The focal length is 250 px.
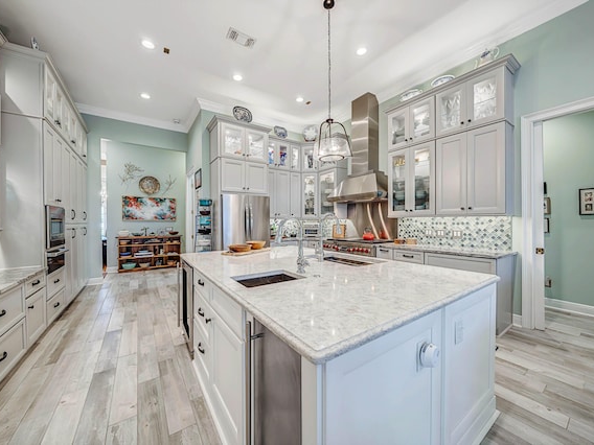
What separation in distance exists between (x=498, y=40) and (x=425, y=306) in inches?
143

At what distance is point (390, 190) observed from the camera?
3.80 m

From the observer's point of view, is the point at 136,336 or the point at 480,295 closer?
the point at 480,295

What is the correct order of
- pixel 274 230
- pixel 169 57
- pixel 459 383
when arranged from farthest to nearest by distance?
pixel 274 230, pixel 169 57, pixel 459 383

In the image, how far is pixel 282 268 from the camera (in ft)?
5.62

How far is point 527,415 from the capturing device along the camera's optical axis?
1.50 meters

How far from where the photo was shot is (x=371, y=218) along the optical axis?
4401 millimetres

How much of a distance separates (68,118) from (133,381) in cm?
380

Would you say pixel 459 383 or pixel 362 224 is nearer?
pixel 459 383

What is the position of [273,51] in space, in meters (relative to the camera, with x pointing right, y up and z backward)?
(-0.29, 2.19, -3.19)

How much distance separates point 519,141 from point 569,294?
217cm

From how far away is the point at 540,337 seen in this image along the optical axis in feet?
8.04

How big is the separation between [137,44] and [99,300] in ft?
12.0

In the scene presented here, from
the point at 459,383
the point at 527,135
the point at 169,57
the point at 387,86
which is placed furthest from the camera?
the point at 387,86

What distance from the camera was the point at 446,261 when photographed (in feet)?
9.31

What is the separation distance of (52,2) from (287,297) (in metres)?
3.72

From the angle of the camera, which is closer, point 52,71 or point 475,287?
point 475,287

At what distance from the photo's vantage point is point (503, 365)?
2026mm

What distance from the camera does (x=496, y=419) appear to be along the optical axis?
4.82ft

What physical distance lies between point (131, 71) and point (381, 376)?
4722mm

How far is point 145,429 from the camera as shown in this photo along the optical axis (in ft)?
4.89

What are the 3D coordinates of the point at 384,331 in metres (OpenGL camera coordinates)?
(0.28, -0.35, -0.78)

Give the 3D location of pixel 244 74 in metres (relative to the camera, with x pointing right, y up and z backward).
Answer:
(-0.77, 2.20, -3.71)
